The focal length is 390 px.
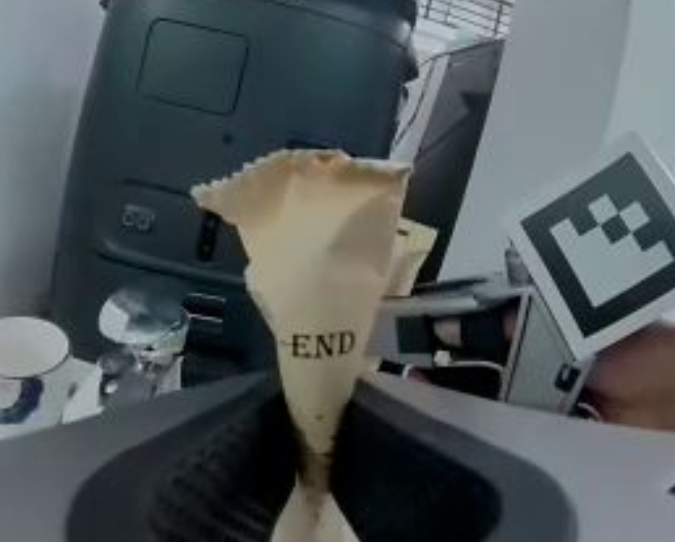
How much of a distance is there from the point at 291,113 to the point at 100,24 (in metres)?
0.579

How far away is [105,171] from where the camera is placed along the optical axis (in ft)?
1.783

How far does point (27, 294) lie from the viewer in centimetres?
74.1

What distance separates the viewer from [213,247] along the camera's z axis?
60.8 centimetres

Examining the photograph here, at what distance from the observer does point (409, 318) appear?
0.201 metres

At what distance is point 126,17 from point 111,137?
0.192 metres

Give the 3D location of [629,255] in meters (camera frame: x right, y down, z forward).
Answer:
(0.108, -0.001, 0.131)

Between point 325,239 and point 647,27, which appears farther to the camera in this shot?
point 647,27

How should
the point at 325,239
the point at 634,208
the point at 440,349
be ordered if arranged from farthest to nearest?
the point at 440,349
the point at 634,208
the point at 325,239

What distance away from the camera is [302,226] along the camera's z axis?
0.292ft

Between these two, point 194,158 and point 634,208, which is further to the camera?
point 194,158

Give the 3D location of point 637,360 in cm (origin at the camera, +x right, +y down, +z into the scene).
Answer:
(12.4, 4.2, 14.9)

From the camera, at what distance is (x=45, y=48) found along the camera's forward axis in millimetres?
542

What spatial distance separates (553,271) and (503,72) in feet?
1.490

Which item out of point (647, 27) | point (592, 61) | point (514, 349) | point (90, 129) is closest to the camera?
point (514, 349)

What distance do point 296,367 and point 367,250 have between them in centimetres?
3.2

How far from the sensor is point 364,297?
3.67 inches

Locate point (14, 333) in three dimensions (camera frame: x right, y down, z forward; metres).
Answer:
(-0.240, 0.060, 0.251)

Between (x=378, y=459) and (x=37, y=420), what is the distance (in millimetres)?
267

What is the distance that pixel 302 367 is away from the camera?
0.311 feet

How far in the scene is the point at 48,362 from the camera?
0.804 ft

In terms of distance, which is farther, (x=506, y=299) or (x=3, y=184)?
(x=3, y=184)

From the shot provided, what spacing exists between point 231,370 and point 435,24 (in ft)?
20.097
